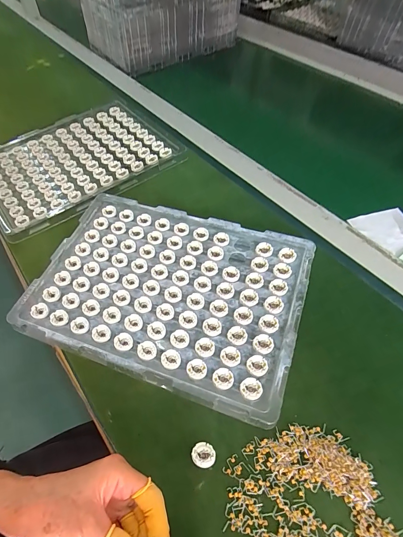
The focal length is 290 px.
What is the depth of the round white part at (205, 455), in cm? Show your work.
Endpoints: (203, 441), (203, 469)
True size ≈ 2.7 cm
Size in pixels = 469 − 441 = 28 px
Distance from the camera = focal length × true size ÷ size in pixels = 290 × 2.7 ÷ 28 = 28.0 cm
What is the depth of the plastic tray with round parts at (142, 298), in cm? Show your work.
Endpoints: (15, 302), (291, 364)
True size ≈ 37.8 cm
Size in pixels = √((291 − 15)² + (364 − 302)²) = 283 px
Distance from the camera = focal length × true size ÷ size in pixels = 290 × 37.8 ÷ 283 = 38.7 cm
